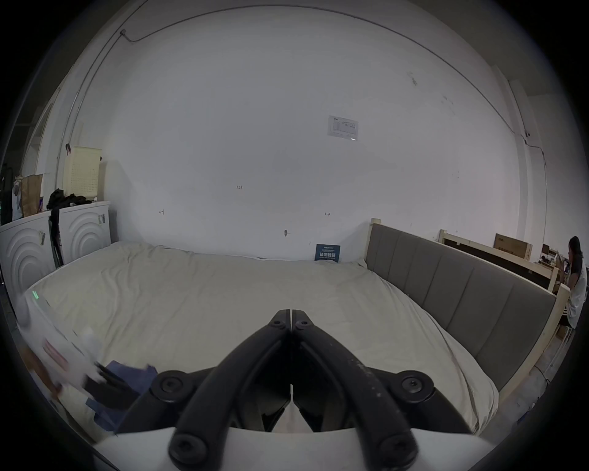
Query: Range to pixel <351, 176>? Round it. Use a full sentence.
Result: Along the camera's viewing axis, pixel <351, 176> is 114 centimetres out.
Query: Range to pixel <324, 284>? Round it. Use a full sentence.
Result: Along the camera's viewing axis, pixel <324, 284> is 82 centimetres out.
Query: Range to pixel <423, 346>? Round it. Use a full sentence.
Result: Along the camera's viewing axis, pixel <423, 346> is 37 centimetres out.
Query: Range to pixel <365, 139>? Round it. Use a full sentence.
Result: Along the camera's viewing axis, pixel <365, 139> is 108 centimetres out.
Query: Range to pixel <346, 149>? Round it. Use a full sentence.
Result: Along the camera's viewing axis, pixel <346, 149> is 109 centimetres out.
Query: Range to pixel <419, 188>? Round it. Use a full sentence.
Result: Along the camera's viewing axis, pixel <419, 188> is 118 centimetres out.
